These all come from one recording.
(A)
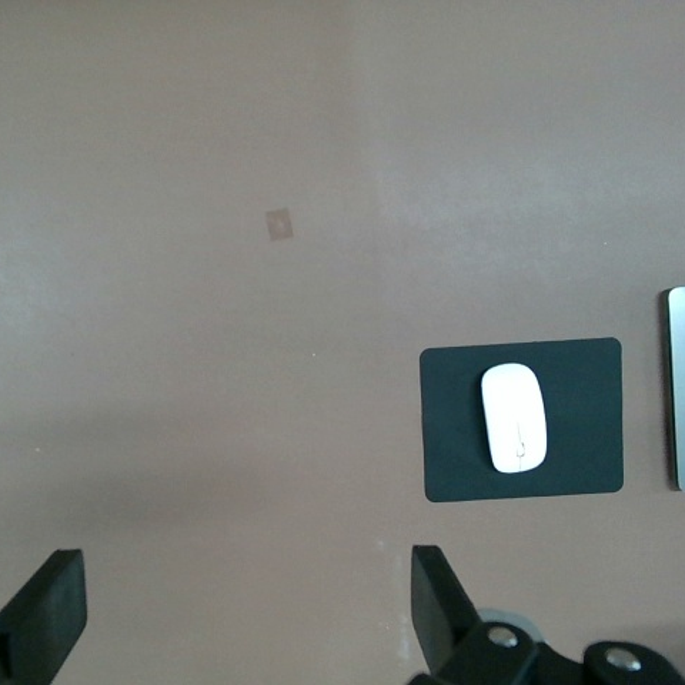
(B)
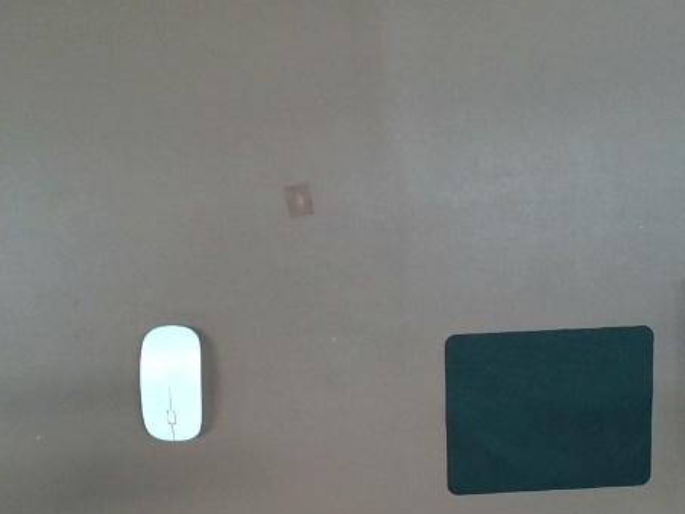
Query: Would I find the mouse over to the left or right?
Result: left
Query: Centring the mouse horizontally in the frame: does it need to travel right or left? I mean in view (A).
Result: left
